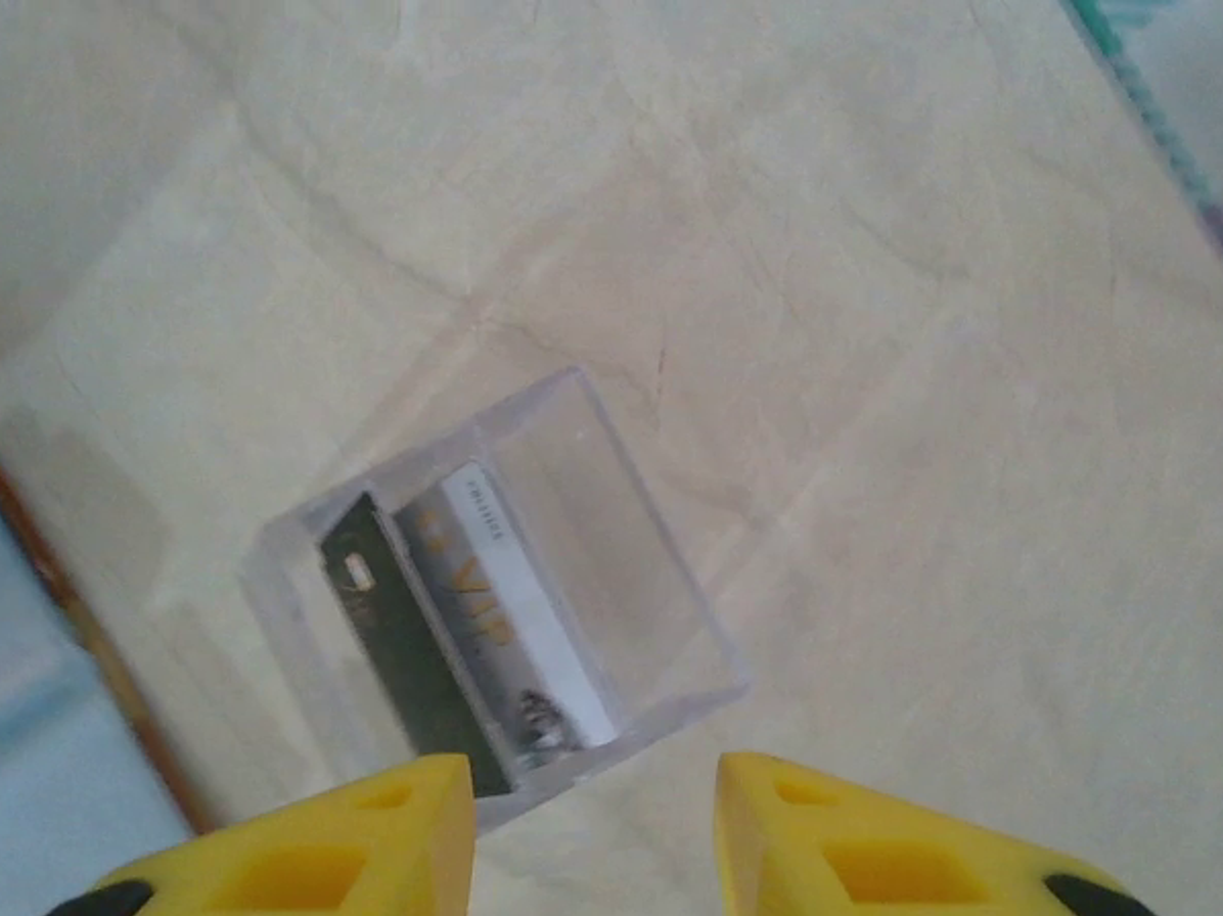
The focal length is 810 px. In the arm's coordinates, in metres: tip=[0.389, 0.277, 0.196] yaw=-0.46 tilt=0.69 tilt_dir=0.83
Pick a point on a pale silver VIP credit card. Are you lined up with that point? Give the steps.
Pale silver VIP credit card: at (512, 632)
Going straight down, the gripper lands at: (487, 718)
Offset right in the image ≈ 0.006 m
Offset up in the image ≈ 0.023 m
Image right, in the arm's axes = (cos(yaw), sin(yaw)) = (cos(-0.46), sin(-0.46)) = (0.896, -0.444)
Image up, in the arm's axes = (-sin(yaw), cos(yaw)) = (0.444, 0.896)
Move = offset right · image right + offset up · image up = 0.006 · (0.896, -0.444) + 0.023 · (0.444, 0.896) = (0.016, 0.018) m
Goal = tip + move = (0.389, 0.277) + (0.016, 0.018) = (0.405, 0.295) m
Distance to move = √(0.016² + 0.018²) = 0.024 m
Lined up (within 0.02 m)? 0.024 ≥ 0.02, so no
